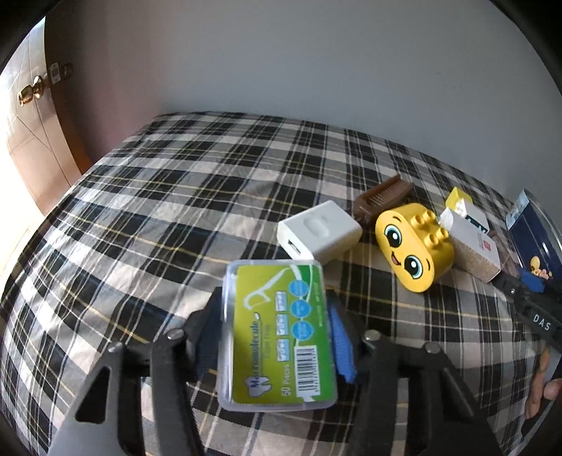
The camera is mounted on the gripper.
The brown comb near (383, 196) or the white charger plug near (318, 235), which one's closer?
white charger plug
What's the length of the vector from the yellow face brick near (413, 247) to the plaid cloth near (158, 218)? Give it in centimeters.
19.3
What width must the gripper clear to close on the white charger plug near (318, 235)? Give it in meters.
0.053
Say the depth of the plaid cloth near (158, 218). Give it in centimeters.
16.2
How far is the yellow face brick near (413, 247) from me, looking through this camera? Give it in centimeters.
11.8
